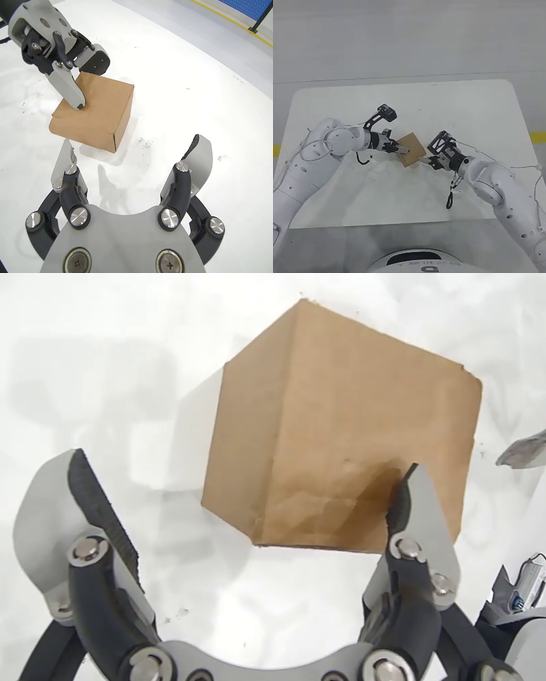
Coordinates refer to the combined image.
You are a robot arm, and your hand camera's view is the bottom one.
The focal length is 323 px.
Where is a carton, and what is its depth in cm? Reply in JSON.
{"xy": [342, 436], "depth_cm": 10.9}
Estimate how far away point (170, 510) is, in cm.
16.7
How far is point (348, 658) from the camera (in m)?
0.060
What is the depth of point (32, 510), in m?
0.076
